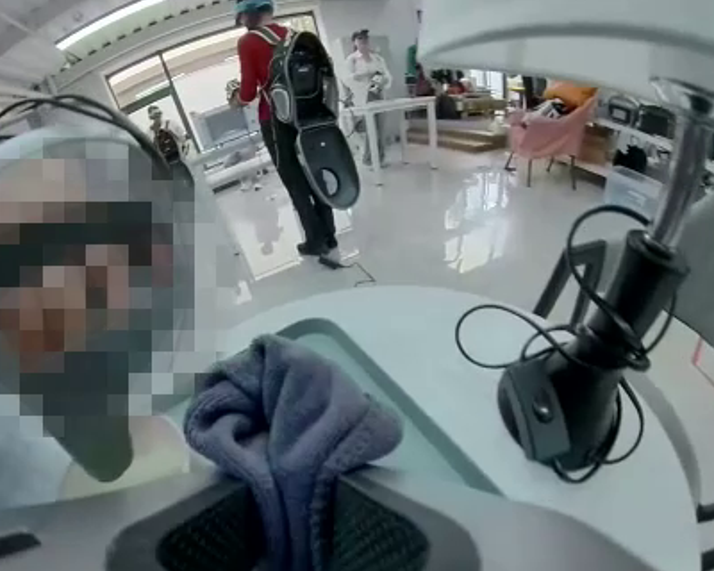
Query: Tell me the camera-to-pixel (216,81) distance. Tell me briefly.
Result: Around 3.271 m.
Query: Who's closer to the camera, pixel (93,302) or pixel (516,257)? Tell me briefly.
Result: The nearer one is pixel (93,302).
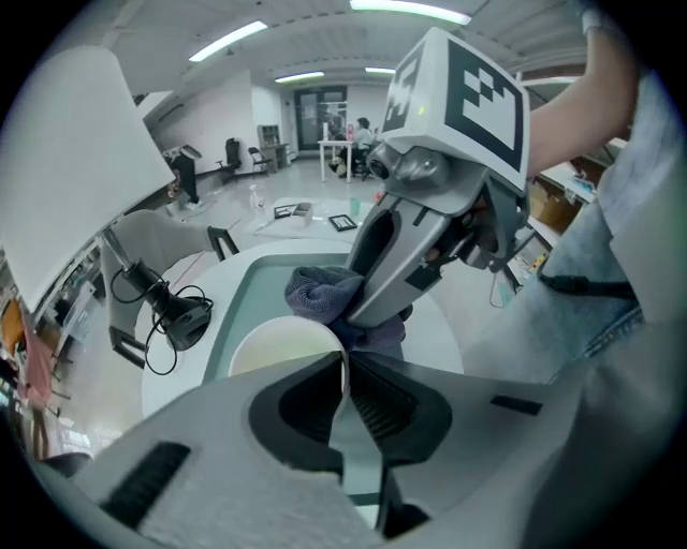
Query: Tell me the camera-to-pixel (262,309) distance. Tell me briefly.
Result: Around 0.232 m.
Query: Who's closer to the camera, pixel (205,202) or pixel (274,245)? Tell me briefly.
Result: The nearer one is pixel (274,245).
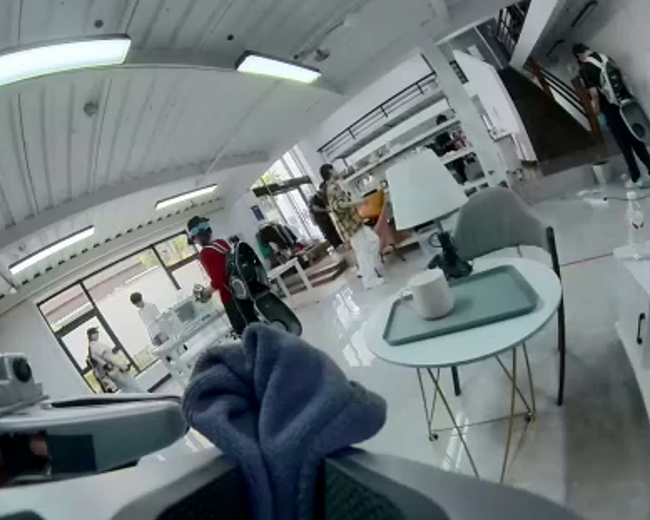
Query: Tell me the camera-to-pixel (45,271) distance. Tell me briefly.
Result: Around 2.703 m.
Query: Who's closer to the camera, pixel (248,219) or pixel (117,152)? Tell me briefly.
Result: The nearer one is pixel (117,152).
